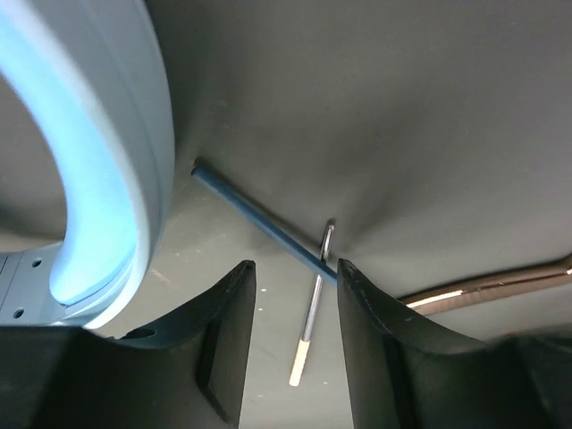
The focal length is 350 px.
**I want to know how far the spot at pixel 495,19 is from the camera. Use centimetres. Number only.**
8

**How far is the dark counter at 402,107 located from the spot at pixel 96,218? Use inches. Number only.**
4

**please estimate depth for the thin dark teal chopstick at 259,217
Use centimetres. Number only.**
14

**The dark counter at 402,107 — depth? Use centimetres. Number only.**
10

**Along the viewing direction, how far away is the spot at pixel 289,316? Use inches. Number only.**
8

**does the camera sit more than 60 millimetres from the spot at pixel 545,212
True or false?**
true

